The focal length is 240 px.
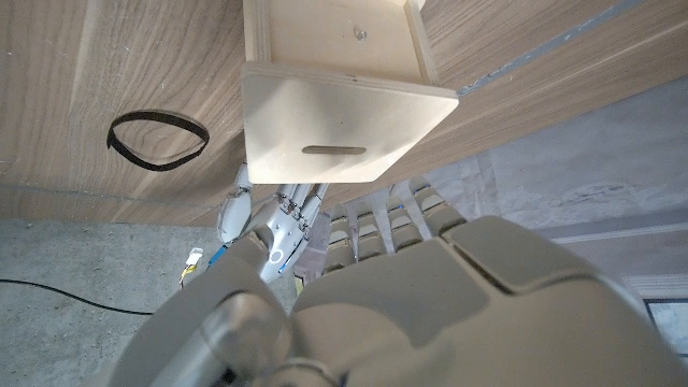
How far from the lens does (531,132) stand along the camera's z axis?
0.503m

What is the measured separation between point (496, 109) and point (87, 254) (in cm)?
102.1

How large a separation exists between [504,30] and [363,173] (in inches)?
8.28

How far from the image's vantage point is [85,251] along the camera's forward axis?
651mm

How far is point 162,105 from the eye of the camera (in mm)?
302

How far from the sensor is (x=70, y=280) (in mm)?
619

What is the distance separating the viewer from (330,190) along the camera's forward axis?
0.677 metres

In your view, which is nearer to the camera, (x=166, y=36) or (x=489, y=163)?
(x=166, y=36)

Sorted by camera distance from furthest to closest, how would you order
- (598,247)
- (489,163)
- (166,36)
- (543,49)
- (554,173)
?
(489,163) > (554,173) > (598,247) > (543,49) > (166,36)

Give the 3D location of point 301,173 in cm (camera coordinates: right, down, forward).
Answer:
(-4.0, -2.6, 26.1)

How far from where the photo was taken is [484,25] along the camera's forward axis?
0.833 ft

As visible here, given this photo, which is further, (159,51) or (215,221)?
(215,221)

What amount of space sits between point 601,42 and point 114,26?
1.736ft

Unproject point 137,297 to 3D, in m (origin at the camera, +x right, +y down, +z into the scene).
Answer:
(-0.588, 0.261, 0.697)

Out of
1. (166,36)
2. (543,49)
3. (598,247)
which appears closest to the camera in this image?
(166,36)

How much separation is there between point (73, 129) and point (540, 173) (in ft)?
2.559

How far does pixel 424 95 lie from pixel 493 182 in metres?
0.471

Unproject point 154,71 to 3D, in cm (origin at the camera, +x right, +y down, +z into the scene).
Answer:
(-19.7, -12.6, 25.6)

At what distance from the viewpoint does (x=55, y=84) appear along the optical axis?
0.253m

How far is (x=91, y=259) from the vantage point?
655mm

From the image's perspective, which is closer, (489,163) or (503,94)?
(503,94)

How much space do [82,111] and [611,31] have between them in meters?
0.642

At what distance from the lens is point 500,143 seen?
1.753ft
